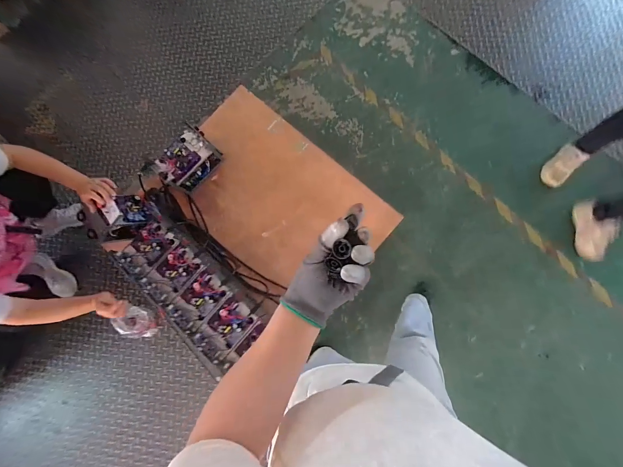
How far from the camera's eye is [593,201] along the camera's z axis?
110.0cm

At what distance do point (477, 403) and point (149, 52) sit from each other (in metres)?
2.353

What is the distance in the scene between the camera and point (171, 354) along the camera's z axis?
48.69 inches

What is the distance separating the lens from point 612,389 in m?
1.163

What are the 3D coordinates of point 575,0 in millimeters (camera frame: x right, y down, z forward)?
(1284, -1135, 1373)

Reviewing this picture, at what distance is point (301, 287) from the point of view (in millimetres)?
336

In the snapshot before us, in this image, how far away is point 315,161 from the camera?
1.235m

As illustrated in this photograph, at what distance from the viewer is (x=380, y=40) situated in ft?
4.694

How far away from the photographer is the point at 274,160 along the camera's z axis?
4.146ft

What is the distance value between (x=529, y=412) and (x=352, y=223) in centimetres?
142.3

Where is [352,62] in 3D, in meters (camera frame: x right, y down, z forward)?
(0.207, -0.860, 1.420)

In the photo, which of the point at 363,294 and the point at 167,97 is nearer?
the point at 363,294

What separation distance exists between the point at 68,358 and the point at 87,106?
1.252 meters

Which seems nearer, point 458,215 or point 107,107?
point 458,215

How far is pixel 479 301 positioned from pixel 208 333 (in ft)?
3.747

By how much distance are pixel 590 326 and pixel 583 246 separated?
332 millimetres

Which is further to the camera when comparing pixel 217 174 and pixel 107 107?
pixel 107 107

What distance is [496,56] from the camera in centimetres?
135.1

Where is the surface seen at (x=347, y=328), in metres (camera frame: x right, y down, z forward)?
(0.155, 0.410, 1.221)

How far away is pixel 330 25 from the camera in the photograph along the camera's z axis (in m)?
1.459

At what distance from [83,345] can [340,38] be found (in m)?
1.869
